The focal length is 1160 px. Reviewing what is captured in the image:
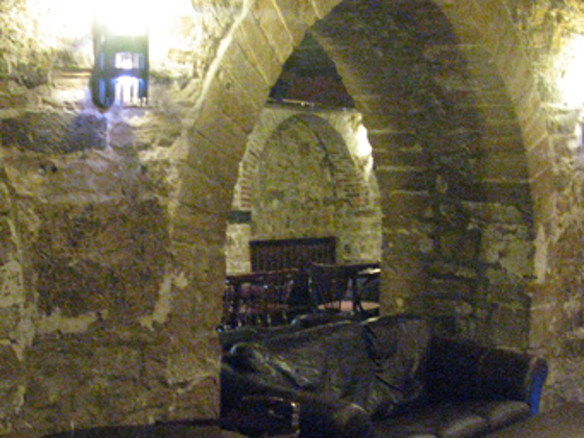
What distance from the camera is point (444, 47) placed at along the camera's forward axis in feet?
20.0

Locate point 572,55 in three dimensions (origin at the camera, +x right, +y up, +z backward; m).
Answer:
(1.66, 0.97, -7.06)

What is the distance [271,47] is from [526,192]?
251cm

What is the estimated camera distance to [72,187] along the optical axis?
3.77 meters

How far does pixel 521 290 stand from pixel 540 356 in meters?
0.52

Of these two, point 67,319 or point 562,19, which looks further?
point 562,19

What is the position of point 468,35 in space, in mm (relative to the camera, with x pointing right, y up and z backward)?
(882, 921, -5953)

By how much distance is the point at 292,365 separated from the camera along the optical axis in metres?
5.33

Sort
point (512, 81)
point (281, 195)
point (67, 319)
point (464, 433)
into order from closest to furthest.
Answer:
1. point (67, 319)
2. point (464, 433)
3. point (512, 81)
4. point (281, 195)

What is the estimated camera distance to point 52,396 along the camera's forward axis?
374 centimetres

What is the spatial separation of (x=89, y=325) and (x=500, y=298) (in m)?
3.40

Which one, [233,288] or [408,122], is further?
[233,288]

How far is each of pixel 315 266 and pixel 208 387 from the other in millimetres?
6473

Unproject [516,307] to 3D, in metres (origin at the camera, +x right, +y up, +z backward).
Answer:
(1.27, -0.50, -6.64)

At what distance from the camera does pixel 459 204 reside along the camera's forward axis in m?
6.74

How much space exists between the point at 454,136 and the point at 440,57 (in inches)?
23.7

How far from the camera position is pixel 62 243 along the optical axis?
3.75 meters

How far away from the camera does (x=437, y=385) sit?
19.9ft

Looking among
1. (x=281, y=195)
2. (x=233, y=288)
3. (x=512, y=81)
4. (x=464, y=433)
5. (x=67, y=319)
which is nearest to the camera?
(x=67, y=319)

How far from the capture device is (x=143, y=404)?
13.2 feet

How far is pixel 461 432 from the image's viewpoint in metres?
5.25

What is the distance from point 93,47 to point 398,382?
277 centimetres

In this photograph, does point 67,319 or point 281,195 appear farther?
point 281,195
